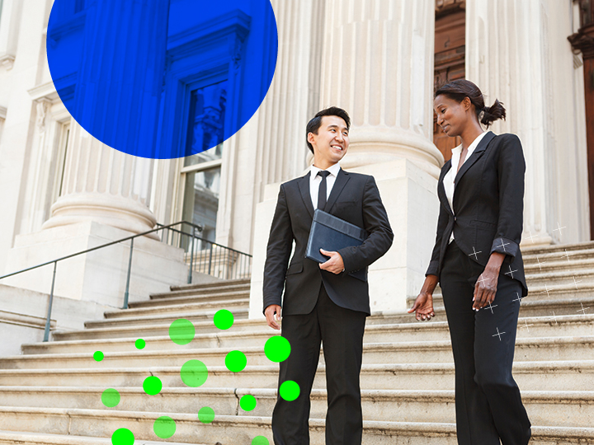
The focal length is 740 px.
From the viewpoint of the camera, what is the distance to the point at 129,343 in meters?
7.68

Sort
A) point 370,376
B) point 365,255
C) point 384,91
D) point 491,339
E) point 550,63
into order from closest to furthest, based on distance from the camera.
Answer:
point 491,339 → point 365,255 → point 370,376 → point 384,91 → point 550,63

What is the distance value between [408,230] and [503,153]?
11.1ft

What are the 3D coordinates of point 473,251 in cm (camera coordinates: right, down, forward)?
(73, 12, 302)

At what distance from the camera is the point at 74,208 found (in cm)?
1123

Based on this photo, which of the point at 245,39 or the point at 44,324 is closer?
the point at 44,324

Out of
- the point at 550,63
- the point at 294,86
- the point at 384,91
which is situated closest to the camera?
the point at 384,91

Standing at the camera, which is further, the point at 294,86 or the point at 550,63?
the point at 294,86

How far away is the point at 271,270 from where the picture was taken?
12.0 ft

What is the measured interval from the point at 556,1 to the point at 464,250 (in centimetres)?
971

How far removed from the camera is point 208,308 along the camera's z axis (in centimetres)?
878

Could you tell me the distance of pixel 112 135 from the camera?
37.2 ft

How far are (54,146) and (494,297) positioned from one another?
15.8 meters

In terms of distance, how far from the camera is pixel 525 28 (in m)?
10.8

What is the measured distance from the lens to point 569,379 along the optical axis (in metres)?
4.32

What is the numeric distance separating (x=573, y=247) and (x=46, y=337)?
6.14 m

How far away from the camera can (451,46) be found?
12706mm

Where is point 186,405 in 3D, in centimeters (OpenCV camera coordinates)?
(-84, 139, 564)

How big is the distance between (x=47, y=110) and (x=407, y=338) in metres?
14.1

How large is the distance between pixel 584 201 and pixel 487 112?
8460mm

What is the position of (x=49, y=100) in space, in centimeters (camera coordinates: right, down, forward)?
(-579, -286, 1739)

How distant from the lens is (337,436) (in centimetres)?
323
